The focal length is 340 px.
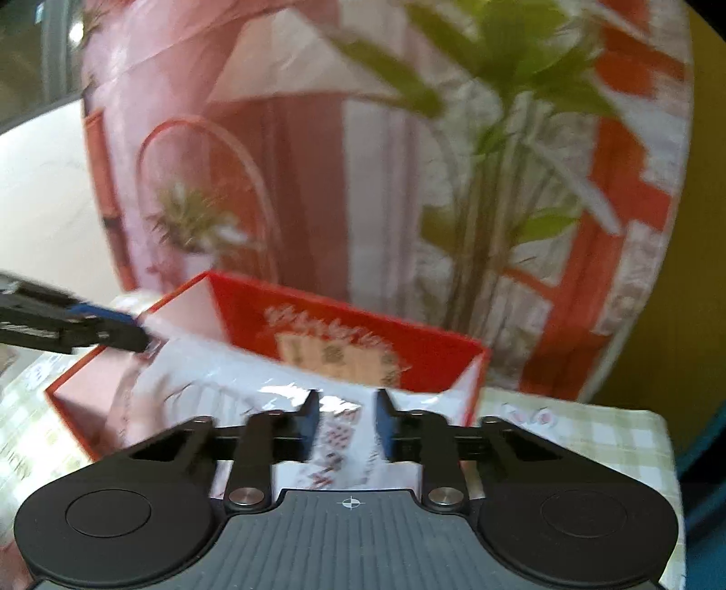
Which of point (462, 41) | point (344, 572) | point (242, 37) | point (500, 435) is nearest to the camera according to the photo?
point (344, 572)

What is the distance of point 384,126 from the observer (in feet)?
1.20

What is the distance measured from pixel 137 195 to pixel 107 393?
593 mm

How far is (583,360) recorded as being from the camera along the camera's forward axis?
40.0 cm

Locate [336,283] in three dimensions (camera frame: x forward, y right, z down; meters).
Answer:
(0.537, -0.021, -0.053)

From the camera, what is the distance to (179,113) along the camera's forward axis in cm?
46.8

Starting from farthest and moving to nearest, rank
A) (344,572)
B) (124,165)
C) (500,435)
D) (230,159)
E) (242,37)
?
(124,165) > (230,159) > (242,37) > (500,435) > (344,572)

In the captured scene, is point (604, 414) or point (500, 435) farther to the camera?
point (604, 414)

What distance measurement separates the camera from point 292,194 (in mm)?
466

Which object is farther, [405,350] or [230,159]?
[230,159]

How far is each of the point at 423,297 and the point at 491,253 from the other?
0.13 meters

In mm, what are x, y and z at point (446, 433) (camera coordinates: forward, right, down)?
(88, 27, 32)

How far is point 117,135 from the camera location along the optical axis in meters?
0.59

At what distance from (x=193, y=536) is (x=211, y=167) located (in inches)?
22.62

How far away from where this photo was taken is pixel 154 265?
30.12 inches

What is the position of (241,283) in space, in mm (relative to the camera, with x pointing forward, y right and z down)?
(361, -120, -37)

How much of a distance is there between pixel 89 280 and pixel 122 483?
51.62 inches

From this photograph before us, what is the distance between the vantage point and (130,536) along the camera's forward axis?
4.0 cm

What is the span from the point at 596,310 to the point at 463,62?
341 mm

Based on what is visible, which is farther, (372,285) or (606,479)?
(372,285)

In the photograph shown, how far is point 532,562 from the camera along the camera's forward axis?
1.48 inches

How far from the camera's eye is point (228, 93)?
1.340 feet

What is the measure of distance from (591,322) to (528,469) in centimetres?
40.8
